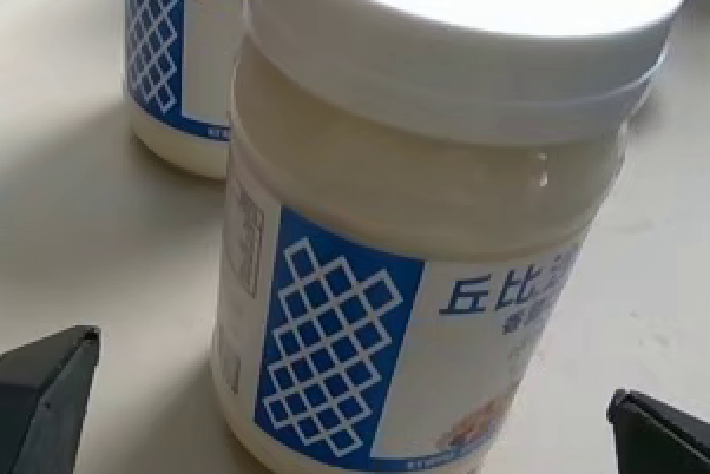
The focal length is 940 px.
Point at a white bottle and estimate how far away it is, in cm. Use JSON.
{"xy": [458, 12], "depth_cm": 11.5}
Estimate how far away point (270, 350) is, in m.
0.155
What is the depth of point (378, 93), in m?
0.122
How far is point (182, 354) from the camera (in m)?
0.198
